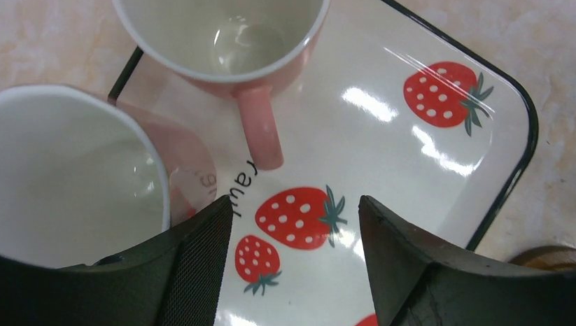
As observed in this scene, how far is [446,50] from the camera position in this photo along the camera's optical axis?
21.2 centimetres

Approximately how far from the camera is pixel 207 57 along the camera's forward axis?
0.212 meters

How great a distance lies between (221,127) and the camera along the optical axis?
0.215 meters

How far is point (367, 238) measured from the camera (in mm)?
130

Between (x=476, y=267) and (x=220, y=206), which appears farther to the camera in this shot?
(x=220, y=206)

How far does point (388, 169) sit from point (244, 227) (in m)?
0.112

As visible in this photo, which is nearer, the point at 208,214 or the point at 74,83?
the point at 208,214

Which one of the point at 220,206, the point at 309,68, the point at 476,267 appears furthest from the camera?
the point at 309,68

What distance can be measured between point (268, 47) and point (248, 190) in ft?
0.334

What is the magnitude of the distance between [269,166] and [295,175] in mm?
79

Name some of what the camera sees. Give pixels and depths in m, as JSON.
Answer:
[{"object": "strawberry-print tray", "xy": [385, 157], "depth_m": 0.217}]

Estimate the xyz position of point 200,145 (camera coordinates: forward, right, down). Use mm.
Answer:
(211, -61, -12)

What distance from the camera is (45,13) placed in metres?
0.215

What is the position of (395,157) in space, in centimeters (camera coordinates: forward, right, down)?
(21.7, 7.8, -0.4)

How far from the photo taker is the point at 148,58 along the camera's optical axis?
0.691 feet

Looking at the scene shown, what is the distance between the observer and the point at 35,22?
21.5 cm

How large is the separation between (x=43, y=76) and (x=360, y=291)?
0.904ft

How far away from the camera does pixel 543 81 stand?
0.219 metres
